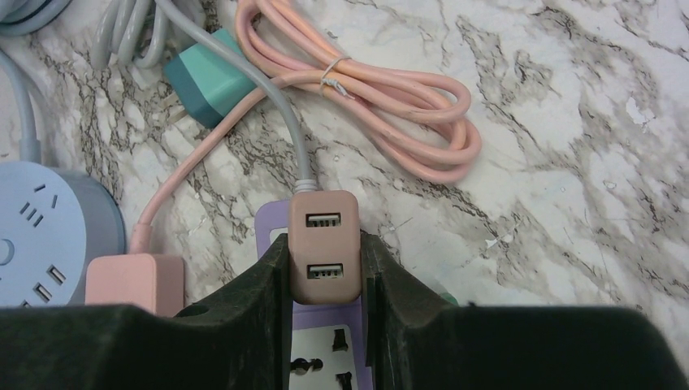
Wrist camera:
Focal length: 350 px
Question: Which way, leftward or rightward in the camera's view, must the purple power strip be slid to knock into the blue round socket hub?
Answer: Leftward

Question: If the camera may only move in a straight line, which of the plug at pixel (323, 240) or the blue round socket hub is the shorter trip to bump?
Answer: The plug

Question: If the picture loses rows of pixels from its bottom, does the blue round socket hub outlast the purple power strip?
Answer: Yes

Question: Which arrow key, left or right, moves a cursor on this image from the purple power strip toward the blue round socket hub?
Answer: Left

Question: Which has less clearance from the photo's bottom edge, the blue round socket hub or the purple power strip?
Answer: The purple power strip

Question: Would the plug lead if the plug and the blue round socket hub got reeled in toward the camera together?
Answer: Yes

